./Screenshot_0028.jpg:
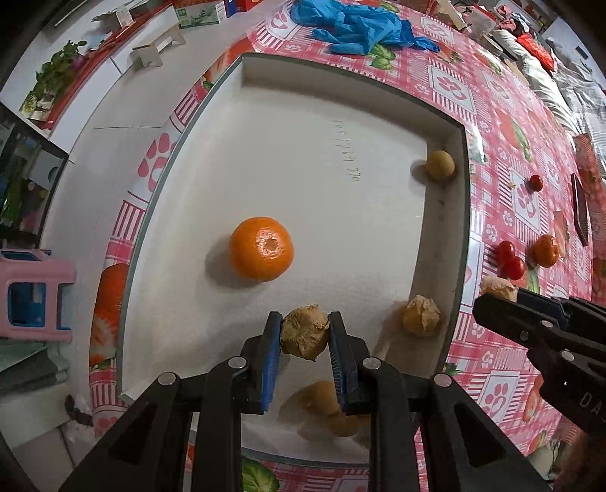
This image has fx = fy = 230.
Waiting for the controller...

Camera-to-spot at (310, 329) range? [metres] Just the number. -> 0.105
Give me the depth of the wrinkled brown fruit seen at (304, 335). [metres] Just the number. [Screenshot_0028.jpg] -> 0.104
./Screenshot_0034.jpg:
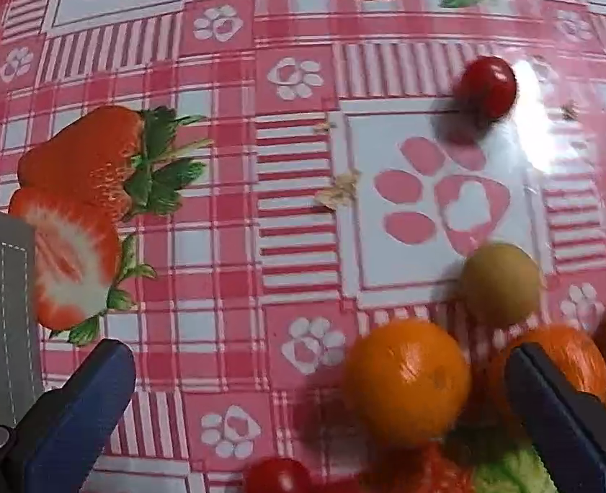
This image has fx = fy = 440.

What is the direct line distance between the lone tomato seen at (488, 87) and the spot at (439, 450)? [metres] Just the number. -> 0.124
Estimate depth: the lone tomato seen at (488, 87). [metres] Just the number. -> 0.134
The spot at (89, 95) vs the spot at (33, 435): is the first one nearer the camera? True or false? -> false
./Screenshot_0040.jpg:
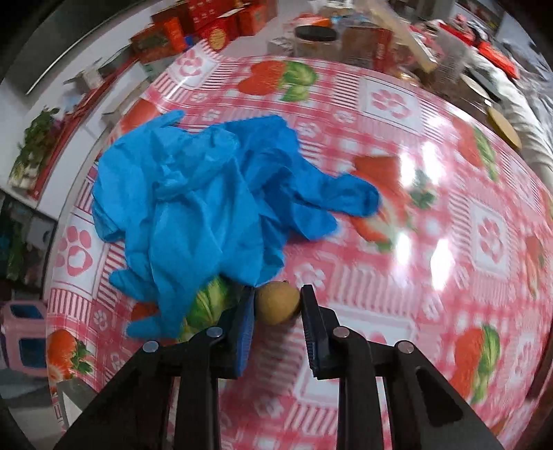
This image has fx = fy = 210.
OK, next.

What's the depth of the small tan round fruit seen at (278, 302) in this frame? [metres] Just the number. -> 0.106
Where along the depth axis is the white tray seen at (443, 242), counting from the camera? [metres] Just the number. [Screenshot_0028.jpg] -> 0.166
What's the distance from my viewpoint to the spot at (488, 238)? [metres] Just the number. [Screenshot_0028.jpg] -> 0.178
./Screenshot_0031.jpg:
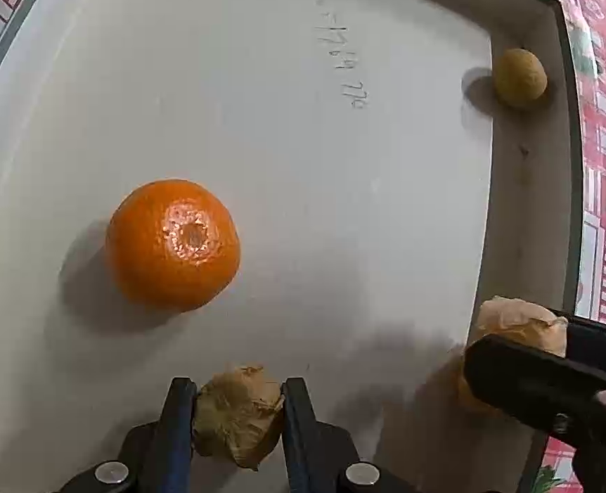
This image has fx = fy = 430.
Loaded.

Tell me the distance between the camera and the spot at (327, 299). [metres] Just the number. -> 0.146
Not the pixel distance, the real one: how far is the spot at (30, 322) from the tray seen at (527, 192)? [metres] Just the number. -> 0.202
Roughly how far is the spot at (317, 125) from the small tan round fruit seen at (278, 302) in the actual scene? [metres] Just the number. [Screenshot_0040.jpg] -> 0.156
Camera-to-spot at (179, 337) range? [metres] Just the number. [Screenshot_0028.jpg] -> 0.144
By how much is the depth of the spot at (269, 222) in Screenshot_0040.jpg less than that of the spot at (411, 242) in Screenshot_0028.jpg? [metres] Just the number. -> 0.037
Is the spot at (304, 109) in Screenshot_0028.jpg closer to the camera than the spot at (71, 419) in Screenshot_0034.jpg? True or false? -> false
